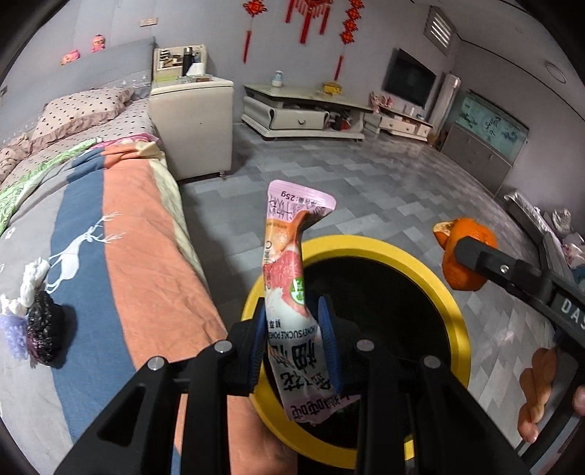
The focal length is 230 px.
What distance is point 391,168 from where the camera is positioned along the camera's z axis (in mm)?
1998

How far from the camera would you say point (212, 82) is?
87.6 cm

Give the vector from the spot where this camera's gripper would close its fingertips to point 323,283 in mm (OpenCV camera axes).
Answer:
(40, 11, 162)

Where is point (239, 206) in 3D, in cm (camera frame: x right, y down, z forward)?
(-28.1, -22.4, 114.9)

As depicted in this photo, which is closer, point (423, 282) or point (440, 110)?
point (423, 282)

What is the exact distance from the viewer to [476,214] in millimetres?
1908

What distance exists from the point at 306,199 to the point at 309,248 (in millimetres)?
143

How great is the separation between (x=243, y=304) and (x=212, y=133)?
91.2 centimetres

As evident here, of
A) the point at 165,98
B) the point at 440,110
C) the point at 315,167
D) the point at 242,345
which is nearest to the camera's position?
the point at 242,345

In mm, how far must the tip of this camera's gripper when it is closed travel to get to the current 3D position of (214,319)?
139

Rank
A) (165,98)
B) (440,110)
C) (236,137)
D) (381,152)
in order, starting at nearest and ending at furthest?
(165,98)
(236,137)
(381,152)
(440,110)

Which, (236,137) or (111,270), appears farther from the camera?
(236,137)

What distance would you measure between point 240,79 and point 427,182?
2.247m

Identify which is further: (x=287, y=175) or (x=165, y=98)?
(x=287, y=175)

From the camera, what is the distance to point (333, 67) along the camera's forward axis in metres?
2.104

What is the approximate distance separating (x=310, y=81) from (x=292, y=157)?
1.397m

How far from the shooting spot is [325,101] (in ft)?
5.835

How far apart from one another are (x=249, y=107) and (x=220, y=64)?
0.589 metres

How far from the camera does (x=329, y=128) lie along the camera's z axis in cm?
211.7

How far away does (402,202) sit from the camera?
1541 mm

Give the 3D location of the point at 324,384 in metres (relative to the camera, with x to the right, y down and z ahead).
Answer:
(0.016, 0.066, 0.095)

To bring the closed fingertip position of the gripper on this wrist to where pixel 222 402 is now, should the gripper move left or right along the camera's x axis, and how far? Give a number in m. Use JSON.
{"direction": "left", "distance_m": 0.020}

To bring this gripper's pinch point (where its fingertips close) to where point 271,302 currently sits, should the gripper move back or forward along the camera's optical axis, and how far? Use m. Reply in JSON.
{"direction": "back", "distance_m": 0.030}

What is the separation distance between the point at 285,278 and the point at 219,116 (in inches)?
47.97

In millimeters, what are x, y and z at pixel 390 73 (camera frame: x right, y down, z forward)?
(1537, -2758, 2483)

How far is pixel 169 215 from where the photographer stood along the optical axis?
31.7 cm

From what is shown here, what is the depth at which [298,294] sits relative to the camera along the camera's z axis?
0.326 feet
